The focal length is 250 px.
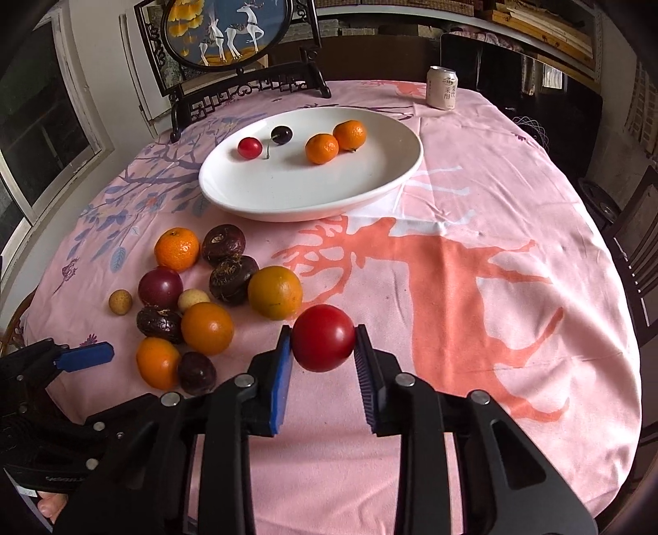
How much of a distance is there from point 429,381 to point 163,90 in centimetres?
73.0

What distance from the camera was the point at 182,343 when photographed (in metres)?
0.15

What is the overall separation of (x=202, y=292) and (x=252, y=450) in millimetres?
118

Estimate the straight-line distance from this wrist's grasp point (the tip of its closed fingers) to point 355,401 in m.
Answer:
0.04

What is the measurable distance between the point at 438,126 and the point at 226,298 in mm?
379

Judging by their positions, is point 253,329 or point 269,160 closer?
point 253,329

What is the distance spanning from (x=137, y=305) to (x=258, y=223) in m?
0.14

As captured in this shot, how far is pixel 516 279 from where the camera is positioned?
0.16m

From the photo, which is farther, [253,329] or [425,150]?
[425,150]

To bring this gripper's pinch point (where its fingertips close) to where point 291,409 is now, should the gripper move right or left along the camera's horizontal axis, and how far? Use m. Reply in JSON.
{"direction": "left", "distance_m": 0.021}

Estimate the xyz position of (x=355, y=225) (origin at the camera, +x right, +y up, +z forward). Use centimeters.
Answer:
(2.5, 3.7, 21.7)

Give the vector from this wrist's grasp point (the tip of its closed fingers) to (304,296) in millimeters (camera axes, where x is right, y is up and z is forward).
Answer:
(-16, 17, 52)

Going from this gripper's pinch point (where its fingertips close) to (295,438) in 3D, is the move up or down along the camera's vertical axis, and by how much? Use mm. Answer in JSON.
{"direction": "down", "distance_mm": 59}

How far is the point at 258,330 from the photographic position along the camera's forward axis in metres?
0.17

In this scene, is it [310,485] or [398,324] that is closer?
[310,485]

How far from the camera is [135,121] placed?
3.129 ft

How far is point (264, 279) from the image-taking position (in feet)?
0.52

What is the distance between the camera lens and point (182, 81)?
112.6 centimetres

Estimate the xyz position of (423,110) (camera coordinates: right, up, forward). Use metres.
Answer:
(0.186, 0.301, 0.385)

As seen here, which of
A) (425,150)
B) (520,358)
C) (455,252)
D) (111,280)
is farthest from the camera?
(425,150)

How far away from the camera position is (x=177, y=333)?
148 mm

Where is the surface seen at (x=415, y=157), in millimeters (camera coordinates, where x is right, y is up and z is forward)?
(90, 112, 226)

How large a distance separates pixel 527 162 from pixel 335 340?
376 millimetres

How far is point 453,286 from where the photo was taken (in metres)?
0.17

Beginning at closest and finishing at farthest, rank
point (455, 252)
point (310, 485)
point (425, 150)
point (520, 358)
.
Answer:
1. point (310, 485)
2. point (520, 358)
3. point (455, 252)
4. point (425, 150)

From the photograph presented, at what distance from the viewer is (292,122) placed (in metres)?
0.33
